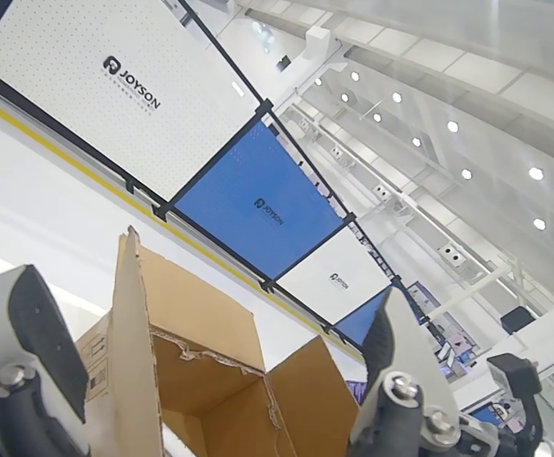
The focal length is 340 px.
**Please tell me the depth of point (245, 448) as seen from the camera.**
The camera is 51 centimeters from point (245, 448).

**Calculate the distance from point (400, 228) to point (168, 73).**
Approximately 791 centimeters.

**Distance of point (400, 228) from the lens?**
907 centimeters.

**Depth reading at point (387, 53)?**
Somewhere near 952 centimeters.

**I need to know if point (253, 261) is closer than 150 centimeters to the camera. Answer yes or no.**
No

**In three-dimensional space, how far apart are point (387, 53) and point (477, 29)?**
Looks like 208 centimeters.

